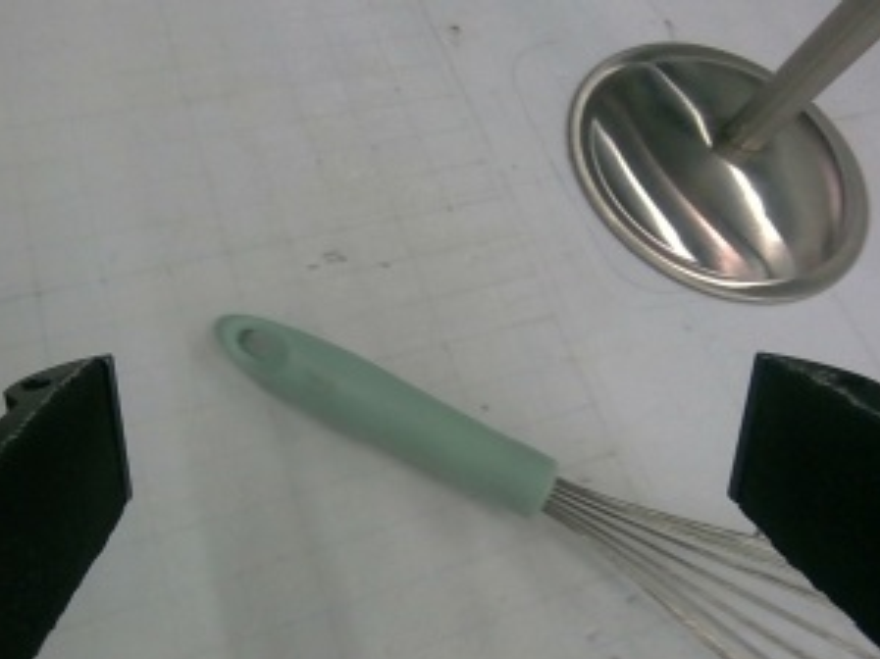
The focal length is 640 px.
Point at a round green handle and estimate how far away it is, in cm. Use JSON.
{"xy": [313, 375], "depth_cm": 21.8}
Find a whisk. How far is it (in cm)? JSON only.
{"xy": [707, 569], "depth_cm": 22.7}
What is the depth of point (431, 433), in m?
0.214
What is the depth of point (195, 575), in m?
0.206
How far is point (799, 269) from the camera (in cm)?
27.3
